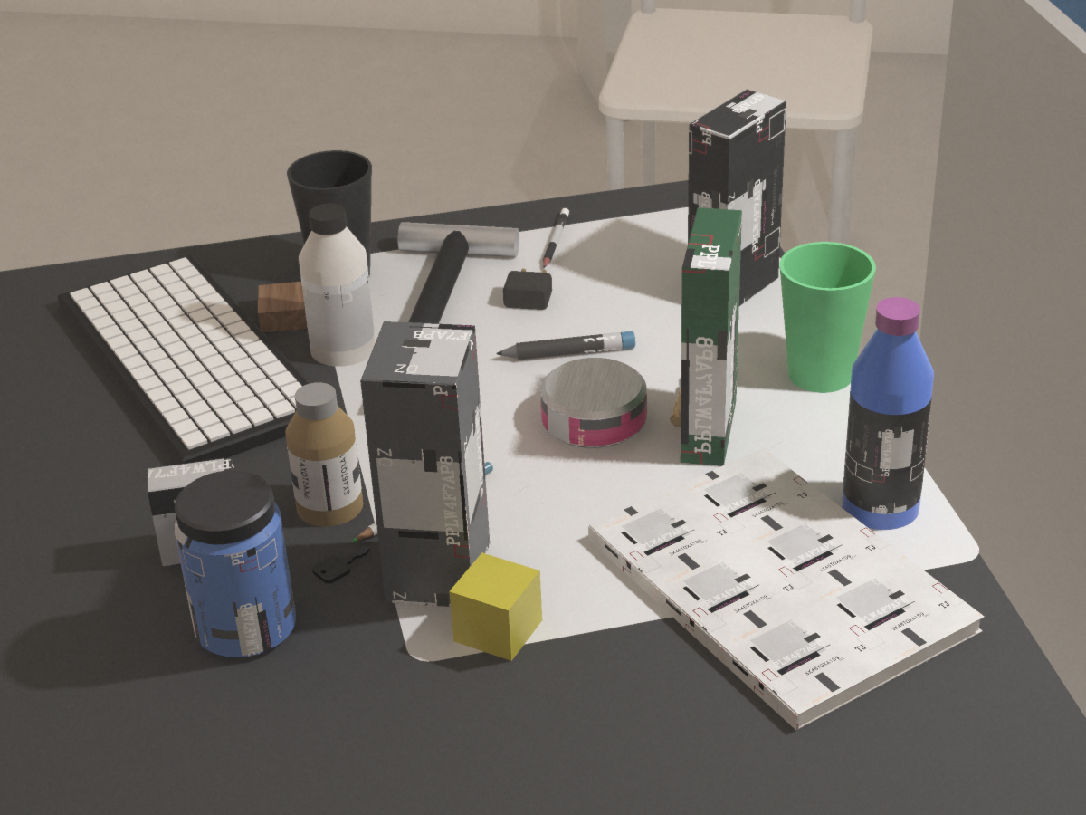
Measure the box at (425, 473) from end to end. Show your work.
True size ≈ 20.4 cm
Endpoints: (415, 322), (435, 605)
Size in the image = √((435 − 415)² + (605 − 322)²) = 284 px
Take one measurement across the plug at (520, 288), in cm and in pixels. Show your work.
True size ≈ 4.2 cm
Endpoints: (503, 287), (551, 290)
Size in the image = √((551 − 503)² + (290 − 287)²) = 48 px
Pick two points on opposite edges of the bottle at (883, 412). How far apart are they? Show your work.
True size ≈ 5.6 cm
Endpoints: (849, 409), (929, 417)
Size in the image = √((929 − 849)² + (417 − 409)²) = 80 px
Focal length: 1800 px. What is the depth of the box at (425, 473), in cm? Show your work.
Depth = focal length × true size / size in the image = 1800 × 20.4 / 284 = 129.3 cm
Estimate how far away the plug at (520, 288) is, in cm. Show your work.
Depth = focal length × true size / size in the image = 1800 × 4.2 / 48 = 157.5 cm
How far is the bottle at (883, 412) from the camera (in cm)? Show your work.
Depth = focal length × true size / size in the image = 1800 × 5.6 / 80 = 126.0 cm
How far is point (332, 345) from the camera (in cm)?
152.4
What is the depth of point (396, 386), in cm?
117.1
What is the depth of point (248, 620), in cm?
121.7
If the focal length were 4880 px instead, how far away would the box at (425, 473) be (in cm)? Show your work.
Depth = focal length × true size / size in the image = 4880 × 20.4 / 284 = 350.5 cm
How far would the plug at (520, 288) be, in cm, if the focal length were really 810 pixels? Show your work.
Depth = focal length × true size / size in the image = 810 × 4.2 / 48 = 70.9 cm
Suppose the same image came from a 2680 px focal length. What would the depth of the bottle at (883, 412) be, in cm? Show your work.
Depth = focal length × true size / size in the image = 2680 × 5.6 / 80 = 187.6 cm
